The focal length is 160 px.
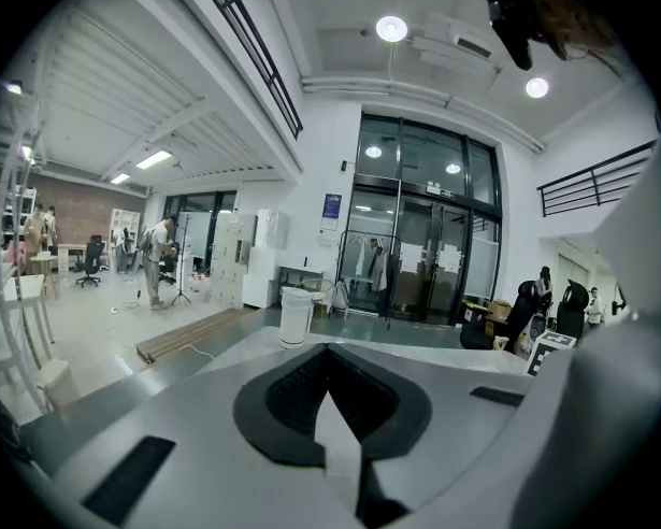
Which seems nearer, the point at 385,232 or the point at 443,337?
the point at 443,337

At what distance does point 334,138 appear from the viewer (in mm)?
2608

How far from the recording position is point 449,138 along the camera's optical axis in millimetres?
2602

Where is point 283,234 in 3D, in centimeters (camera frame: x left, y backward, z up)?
(79.1, -263.5, 49.9)

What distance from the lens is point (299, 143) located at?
8.794 ft

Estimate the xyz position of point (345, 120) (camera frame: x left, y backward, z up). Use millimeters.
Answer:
(-315, -2566, 2798)

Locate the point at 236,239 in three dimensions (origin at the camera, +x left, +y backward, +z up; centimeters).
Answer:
(156.0, -247.0, 42.8)

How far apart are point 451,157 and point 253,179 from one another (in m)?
4.118

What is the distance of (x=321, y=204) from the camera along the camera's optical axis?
8.782ft

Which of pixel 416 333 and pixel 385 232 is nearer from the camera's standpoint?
pixel 416 333

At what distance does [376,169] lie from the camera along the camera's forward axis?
283.1 centimetres

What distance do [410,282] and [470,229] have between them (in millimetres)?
1618

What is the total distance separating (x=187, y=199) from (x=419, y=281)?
599.9 centimetres

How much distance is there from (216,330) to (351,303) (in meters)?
2.226

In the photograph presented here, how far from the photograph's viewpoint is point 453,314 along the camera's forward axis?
2.708 metres

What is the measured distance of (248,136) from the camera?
1.460 metres

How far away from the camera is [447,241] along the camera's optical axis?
8.845ft

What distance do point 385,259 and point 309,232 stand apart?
1320mm

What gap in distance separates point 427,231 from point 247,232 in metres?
3.153

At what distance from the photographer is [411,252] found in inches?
110.21
